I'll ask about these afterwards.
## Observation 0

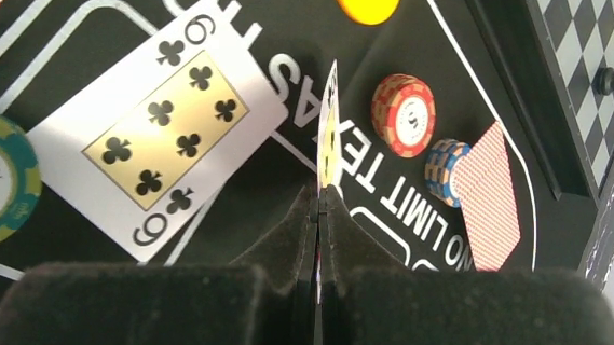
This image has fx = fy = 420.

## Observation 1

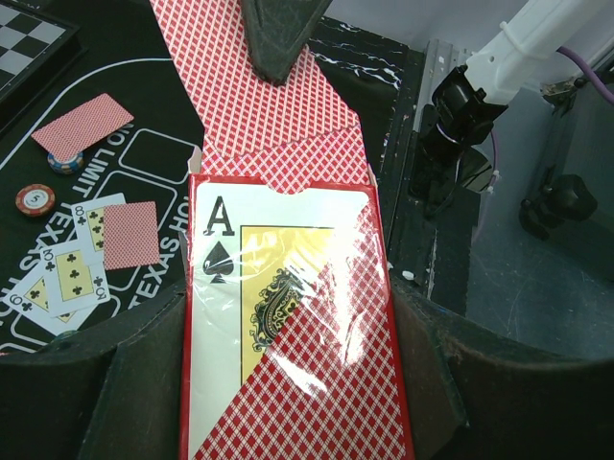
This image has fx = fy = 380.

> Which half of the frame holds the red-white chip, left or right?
left
